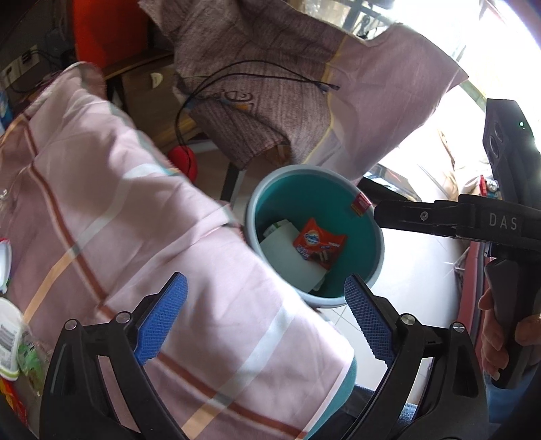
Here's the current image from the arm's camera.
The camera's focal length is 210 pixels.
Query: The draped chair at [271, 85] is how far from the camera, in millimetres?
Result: 356 millimetres or so.
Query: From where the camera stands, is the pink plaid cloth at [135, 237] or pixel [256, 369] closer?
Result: It's pixel [256, 369].
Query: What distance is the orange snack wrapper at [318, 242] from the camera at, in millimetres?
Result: About 383 millimetres.
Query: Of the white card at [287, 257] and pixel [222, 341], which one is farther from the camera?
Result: My answer is the white card at [287, 257].
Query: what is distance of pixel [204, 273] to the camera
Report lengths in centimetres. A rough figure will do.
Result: Roughly 15 centimetres from the viewpoint.
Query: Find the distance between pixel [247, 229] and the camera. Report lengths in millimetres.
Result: Somewhere near 270 millimetres.
